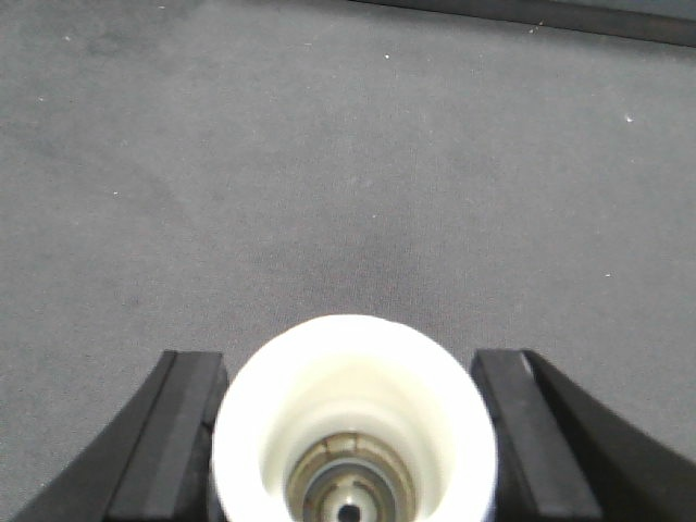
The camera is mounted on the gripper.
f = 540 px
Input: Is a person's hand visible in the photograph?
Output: No, none is visible.
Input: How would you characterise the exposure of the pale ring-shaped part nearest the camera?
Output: It is very bright and appears overexposed in places.
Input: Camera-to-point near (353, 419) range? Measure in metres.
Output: 0.120 m
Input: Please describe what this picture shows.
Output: The picture shows a round, cream-white, hollow part with metallic rings inside it, flanked by two dark gripper-like pieces, above a dark grey surface scattered with small pale specks.
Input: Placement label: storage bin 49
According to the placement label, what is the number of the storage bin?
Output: Bin 49
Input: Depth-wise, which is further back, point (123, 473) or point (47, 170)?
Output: point (47, 170)
